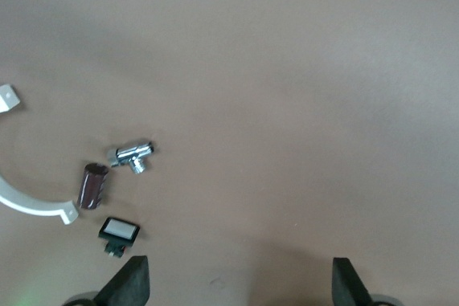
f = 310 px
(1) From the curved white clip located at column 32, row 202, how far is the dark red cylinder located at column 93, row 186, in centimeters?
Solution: 10.8
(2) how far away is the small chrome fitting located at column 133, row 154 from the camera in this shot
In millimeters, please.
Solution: 409
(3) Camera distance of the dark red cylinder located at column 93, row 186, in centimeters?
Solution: 42.1
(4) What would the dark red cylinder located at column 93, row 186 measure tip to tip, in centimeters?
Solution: 6.7
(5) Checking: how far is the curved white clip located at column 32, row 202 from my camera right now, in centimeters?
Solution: 44.5
